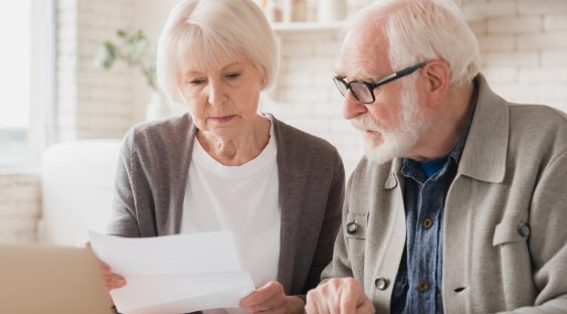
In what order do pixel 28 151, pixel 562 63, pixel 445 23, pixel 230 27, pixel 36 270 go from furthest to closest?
1. pixel 28 151
2. pixel 562 63
3. pixel 230 27
4. pixel 445 23
5. pixel 36 270

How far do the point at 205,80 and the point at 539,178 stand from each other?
2.82ft

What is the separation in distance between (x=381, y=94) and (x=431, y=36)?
0.14 metres

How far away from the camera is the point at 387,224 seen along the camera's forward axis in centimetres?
185

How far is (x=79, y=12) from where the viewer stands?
502cm

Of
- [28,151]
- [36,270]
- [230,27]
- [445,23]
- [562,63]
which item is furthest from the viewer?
[28,151]

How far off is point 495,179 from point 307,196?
2.15 feet

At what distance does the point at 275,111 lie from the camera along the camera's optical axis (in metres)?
4.89

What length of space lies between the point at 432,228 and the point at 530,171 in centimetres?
25

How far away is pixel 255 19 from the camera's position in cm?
216

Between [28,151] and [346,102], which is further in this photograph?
[28,151]

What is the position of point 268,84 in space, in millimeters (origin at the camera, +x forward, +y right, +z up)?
(2277, -36, 178)

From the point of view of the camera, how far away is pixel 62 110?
5036mm

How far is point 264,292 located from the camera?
1772mm

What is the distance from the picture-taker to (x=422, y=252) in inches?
69.8

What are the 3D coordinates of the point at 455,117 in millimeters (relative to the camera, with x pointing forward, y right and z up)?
(1793, 333, 77)

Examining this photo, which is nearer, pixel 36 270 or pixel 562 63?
pixel 36 270

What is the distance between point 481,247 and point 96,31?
12.7 feet

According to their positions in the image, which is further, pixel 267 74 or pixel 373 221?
pixel 267 74

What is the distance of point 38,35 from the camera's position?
502 centimetres

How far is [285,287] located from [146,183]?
1.32 ft

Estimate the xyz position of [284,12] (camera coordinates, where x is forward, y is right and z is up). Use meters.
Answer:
(4.65, 0.00, 0.72)

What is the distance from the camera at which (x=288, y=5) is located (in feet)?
15.2
